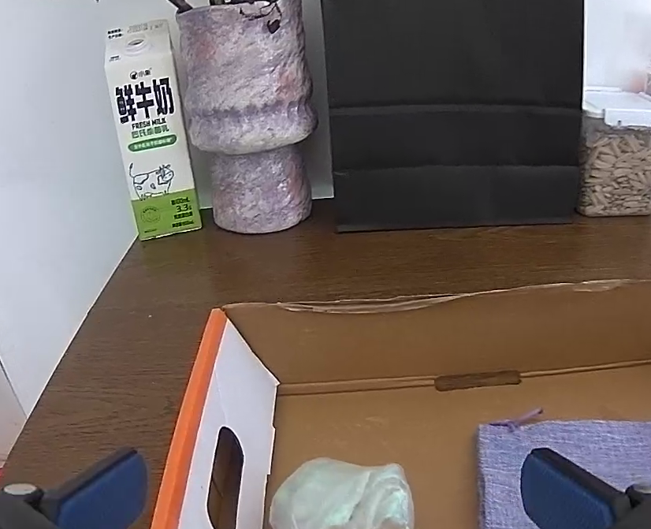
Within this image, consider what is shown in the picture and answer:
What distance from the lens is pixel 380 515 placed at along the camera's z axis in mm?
235

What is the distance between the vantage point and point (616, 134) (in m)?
0.553

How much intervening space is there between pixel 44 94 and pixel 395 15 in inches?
17.41

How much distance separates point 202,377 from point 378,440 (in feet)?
0.384

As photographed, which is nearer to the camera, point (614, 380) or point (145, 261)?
point (614, 380)

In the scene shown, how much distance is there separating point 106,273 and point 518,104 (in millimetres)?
570

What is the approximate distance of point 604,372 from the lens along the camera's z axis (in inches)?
14.73

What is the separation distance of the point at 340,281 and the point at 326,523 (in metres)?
0.303

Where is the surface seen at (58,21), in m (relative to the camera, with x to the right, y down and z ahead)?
(-0.322, -0.299, 0.620)

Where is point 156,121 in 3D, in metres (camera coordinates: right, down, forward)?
(-0.175, -0.151, 0.584)

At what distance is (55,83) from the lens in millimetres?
655

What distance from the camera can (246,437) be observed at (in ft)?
1.024

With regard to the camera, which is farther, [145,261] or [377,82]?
[145,261]

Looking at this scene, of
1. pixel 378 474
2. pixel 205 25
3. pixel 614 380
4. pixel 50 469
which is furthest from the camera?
pixel 205 25

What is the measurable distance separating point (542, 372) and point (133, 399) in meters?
0.288

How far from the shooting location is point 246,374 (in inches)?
13.77

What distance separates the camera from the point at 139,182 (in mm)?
608

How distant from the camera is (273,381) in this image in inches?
14.97

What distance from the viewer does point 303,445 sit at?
0.344 m

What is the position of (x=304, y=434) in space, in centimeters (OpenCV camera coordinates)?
(-1.3, 10.4, 35.1)

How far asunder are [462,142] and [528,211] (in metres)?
0.104

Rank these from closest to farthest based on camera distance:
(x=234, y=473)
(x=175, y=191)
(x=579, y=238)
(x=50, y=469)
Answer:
1. (x=234, y=473)
2. (x=50, y=469)
3. (x=579, y=238)
4. (x=175, y=191)

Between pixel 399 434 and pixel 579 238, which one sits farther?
pixel 579 238
